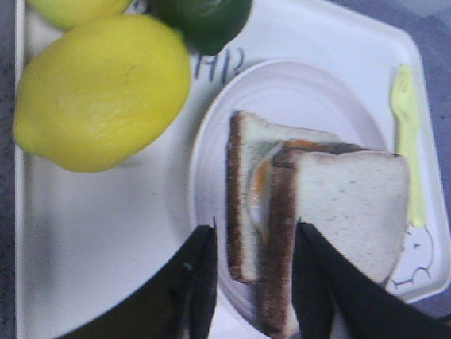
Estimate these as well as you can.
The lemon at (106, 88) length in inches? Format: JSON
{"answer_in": 3.4}

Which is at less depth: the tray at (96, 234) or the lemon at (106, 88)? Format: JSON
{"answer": "lemon"}

